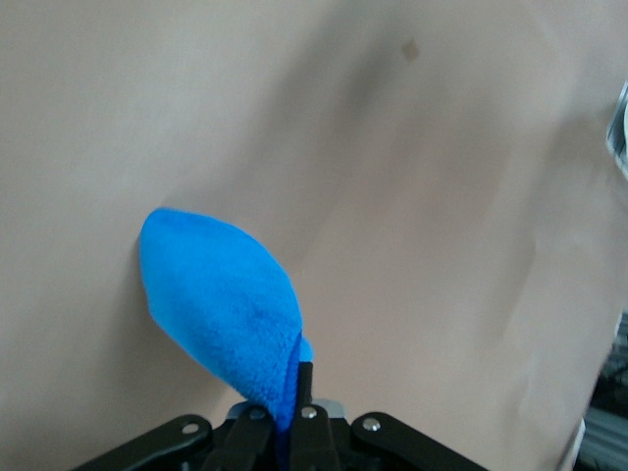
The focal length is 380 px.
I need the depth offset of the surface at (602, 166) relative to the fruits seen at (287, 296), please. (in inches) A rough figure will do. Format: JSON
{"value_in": null}
Give the pixel coordinates of the towel. Format: JSON
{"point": [221, 305]}
How much distance separates the camera from the surface at (158, 353)? (in inches) A rough figure will do. Format: JSON
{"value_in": 15}
